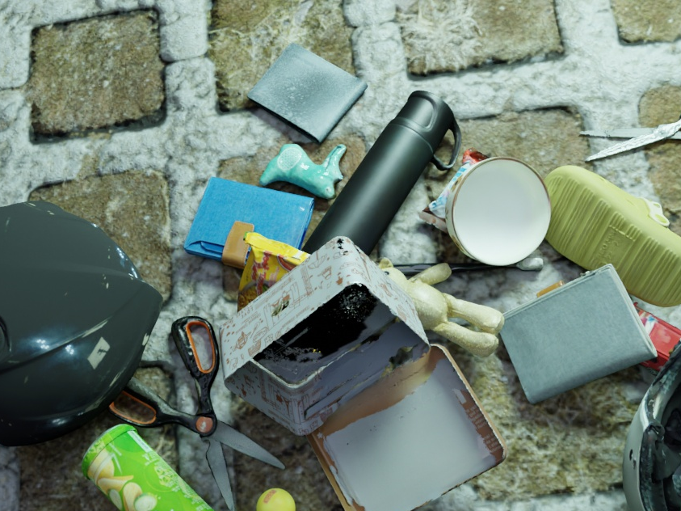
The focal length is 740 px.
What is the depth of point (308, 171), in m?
0.86
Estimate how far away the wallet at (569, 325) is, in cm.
75.3
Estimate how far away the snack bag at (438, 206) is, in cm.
84.2
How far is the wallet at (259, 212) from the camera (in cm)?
86.6
